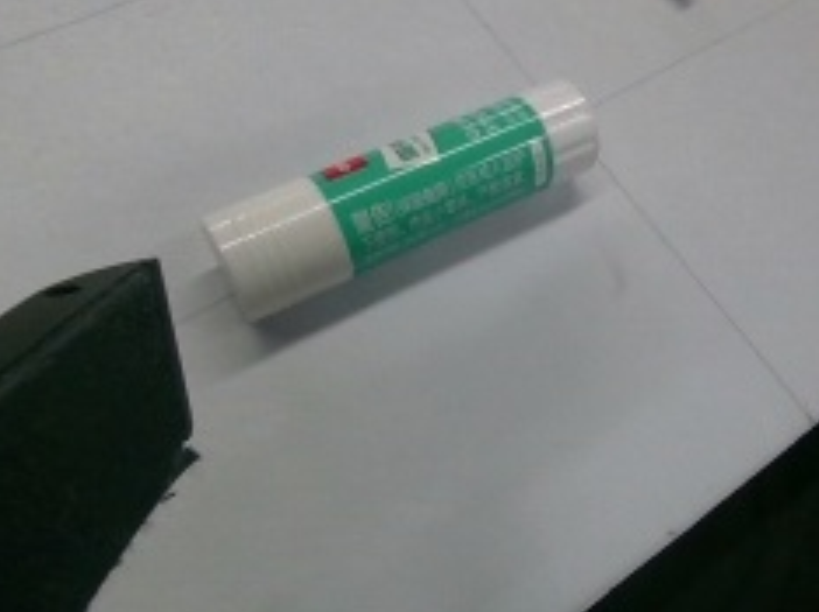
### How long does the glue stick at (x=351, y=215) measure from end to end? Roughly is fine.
About 0.10 meters.

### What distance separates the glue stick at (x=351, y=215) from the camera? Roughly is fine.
About 0.17 meters.

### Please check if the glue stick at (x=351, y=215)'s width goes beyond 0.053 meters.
No.

